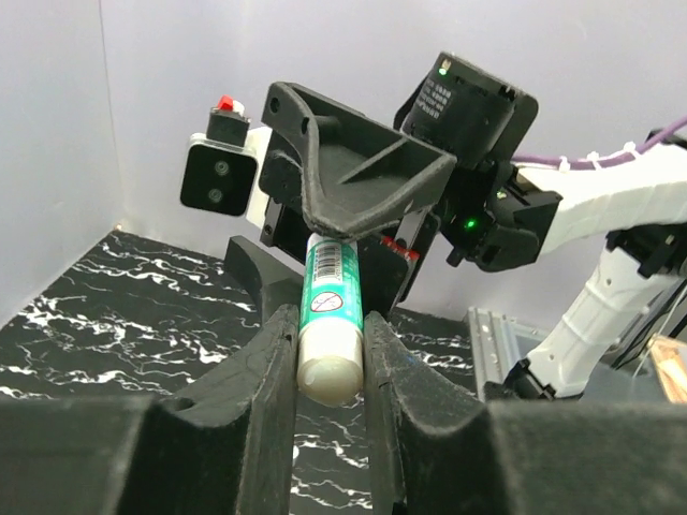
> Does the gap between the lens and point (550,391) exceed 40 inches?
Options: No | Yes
No
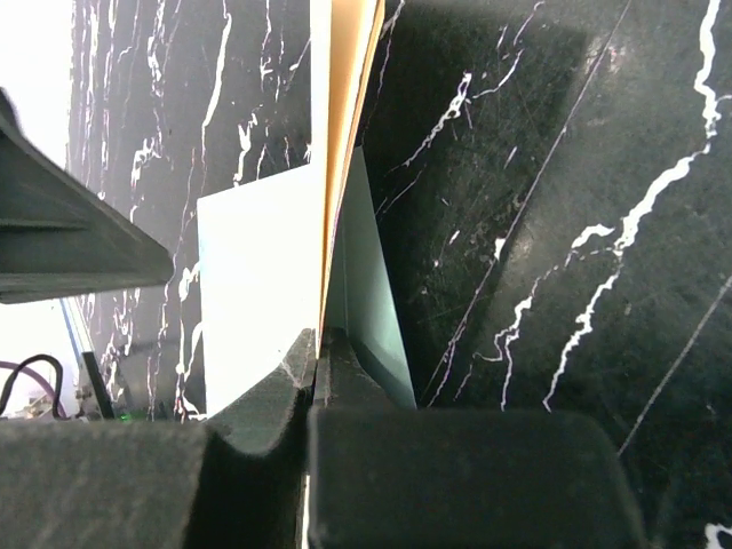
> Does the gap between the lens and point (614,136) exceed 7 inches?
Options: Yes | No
No
